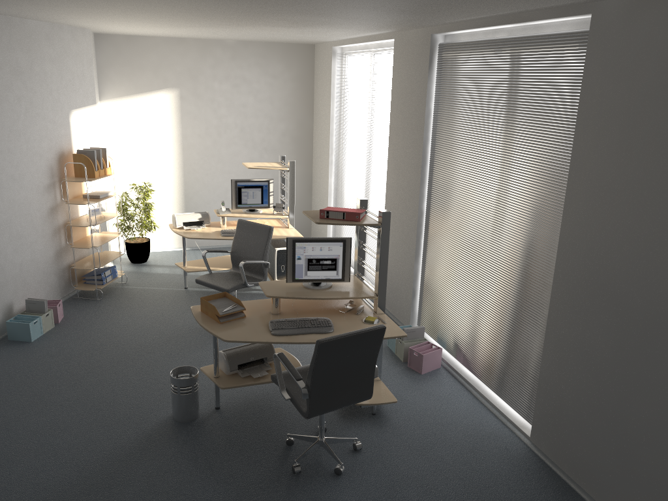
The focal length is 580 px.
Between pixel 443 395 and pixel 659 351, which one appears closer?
pixel 659 351

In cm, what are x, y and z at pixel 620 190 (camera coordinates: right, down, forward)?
(163, -34, 328)

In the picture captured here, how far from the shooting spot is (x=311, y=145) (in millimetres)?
8864

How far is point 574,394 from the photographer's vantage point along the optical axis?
12.3 feet

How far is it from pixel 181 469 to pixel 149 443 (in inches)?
15.6

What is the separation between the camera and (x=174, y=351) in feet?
18.0

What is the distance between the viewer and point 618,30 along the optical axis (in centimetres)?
322

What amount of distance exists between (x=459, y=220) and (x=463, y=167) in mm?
463

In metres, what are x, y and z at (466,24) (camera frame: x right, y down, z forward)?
(1.07, -1.82, 4.67)

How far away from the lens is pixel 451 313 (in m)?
5.33

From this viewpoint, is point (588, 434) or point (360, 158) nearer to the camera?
point (588, 434)

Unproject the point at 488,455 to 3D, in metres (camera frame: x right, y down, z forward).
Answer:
(1.09, 1.45, 4.09)

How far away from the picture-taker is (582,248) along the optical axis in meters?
3.59

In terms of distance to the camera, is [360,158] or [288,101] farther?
[288,101]

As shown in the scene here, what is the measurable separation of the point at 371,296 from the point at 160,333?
2.48 metres

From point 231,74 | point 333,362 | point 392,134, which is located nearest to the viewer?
point 333,362

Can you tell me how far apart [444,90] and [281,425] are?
320cm

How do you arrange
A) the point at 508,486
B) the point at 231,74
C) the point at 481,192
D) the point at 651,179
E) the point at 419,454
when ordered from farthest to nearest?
1. the point at 231,74
2. the point at 481,192
3. the point at 419,454
4. the point at 508,486
5. the point at 651,179

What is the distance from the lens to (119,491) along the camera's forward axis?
3620 millimetres

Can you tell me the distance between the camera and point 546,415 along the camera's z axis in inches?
159

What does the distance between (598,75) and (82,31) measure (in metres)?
5.70

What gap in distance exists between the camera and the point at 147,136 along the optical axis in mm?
8067

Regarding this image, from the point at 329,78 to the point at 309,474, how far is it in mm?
5647
